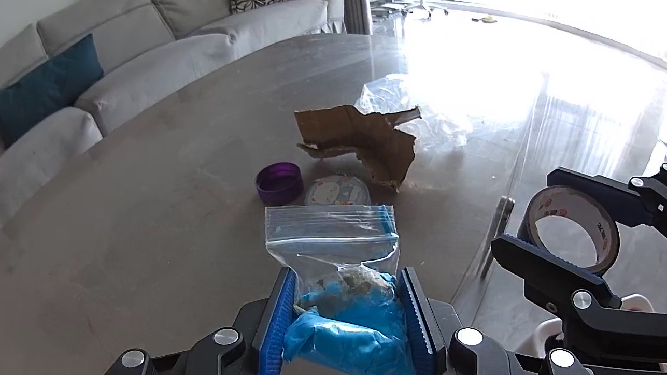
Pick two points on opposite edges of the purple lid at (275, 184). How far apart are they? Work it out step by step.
Actual size ≈ 4.6 cm
Endpoints: (256, 189), (302, 178)
Size in the image = √((302 - 256)² + (189 - 178)²) = 47 px
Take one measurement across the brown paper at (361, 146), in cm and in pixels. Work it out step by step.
Actual size ≈ 10.7 cm
Endpoints: (298, 145), (413, 148)
Size in the image = √((413 - 298)² + (148 - 145)²) = 115 px
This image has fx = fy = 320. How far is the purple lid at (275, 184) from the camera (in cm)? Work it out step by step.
Depth = focal length · actual size / size in the image = 320 · 4.6 / 47 = 31.3 cm
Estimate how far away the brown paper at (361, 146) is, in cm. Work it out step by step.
Depth = focal length · actual size / size in the image = 320 · 10.7 / 115 = 29.8 cm
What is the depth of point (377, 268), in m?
0.12
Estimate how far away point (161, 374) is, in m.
0.07
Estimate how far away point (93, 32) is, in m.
1.11
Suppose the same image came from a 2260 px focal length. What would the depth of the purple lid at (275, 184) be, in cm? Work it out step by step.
Depth = focal length · actual size / size in the image = 2260 · 4.6 / 47 = 221.2 cm
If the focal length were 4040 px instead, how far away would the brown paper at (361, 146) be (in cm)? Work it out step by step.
Depth = focal length · actual size / size in the image = 4040 · 10.7 / 115 = 375.9 cm
